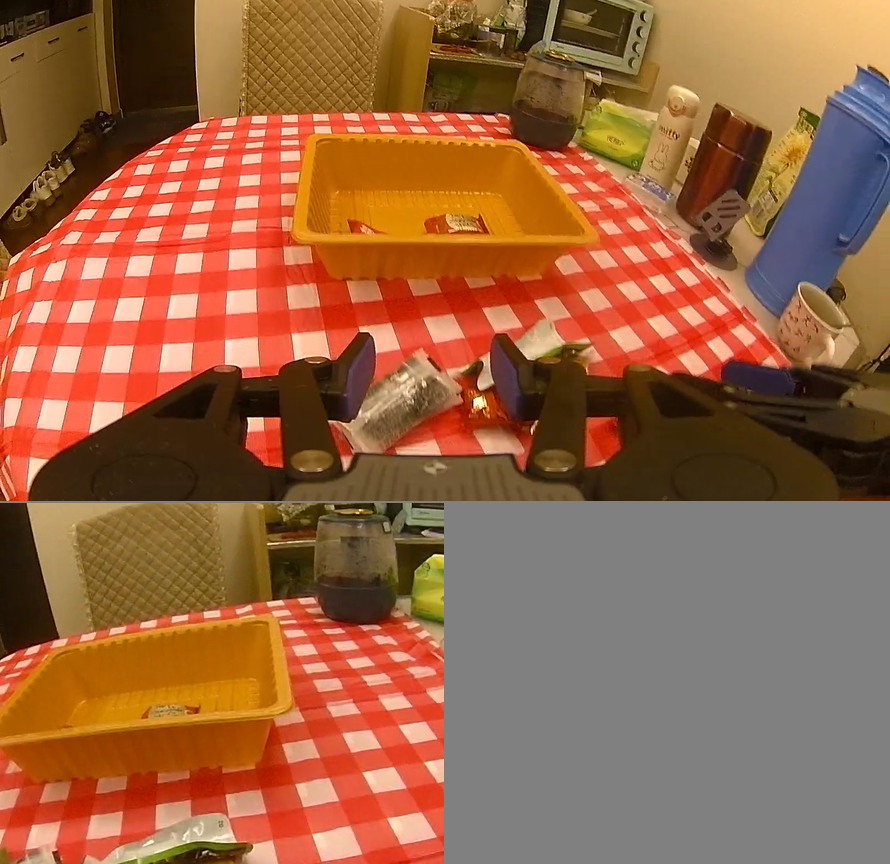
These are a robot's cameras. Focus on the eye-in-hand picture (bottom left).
Question: Tell me how far into the scene the orange plastic tray at 109,748 sits, measured from the camera.
Answer: about 13.9 inches

Question: Need to know the nearer one: the spot at 419,664 or the spot at 136,568.
Answer: the spot at 419,664

Question: How far into the scene is the spot at 92,598, counting from the camera?
Answer: about 51.3 inches

